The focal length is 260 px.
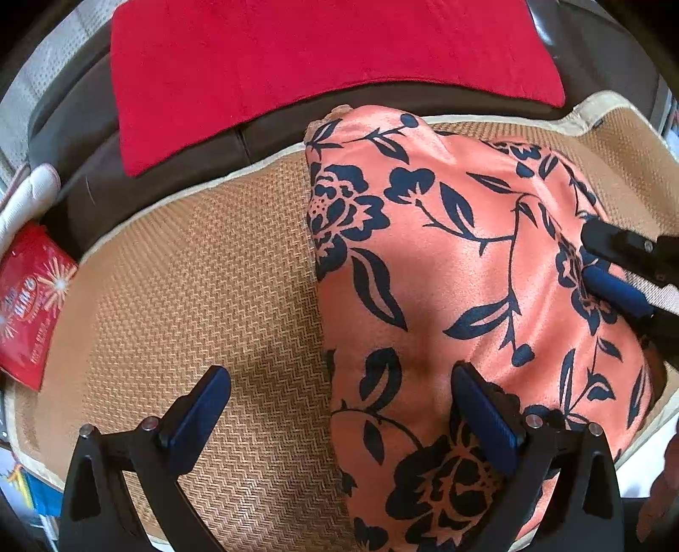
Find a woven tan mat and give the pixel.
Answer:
[203, 271]

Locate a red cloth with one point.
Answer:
[322, 63]

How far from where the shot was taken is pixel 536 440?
5.2 cm

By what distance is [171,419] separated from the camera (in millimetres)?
66

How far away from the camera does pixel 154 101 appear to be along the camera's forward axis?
24.7 cm

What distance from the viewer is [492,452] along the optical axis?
6.5cm

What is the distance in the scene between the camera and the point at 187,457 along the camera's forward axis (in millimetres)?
62

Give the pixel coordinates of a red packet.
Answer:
(30, 297)

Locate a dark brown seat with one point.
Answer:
[85, 140]
